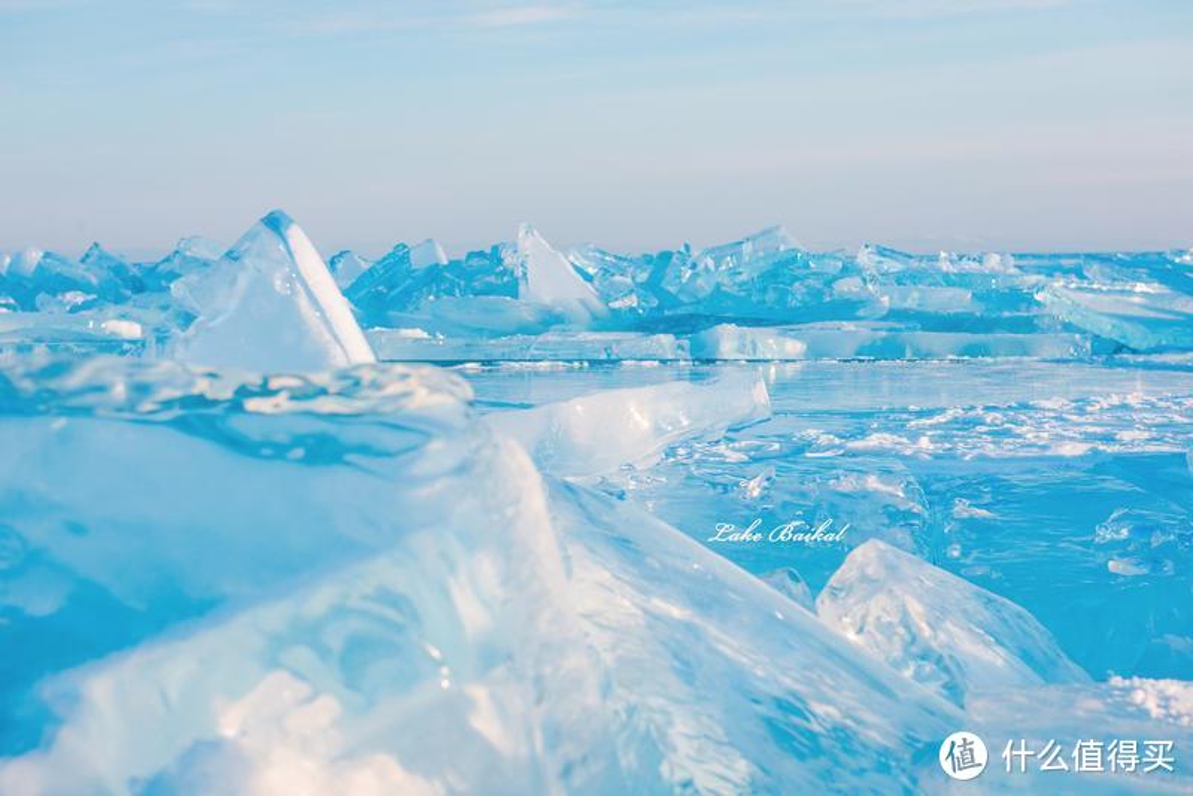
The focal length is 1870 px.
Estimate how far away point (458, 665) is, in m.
3.097
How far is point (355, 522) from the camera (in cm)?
311.7
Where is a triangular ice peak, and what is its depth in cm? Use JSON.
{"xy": [270, 307], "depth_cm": 456.9}
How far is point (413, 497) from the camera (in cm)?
313.5
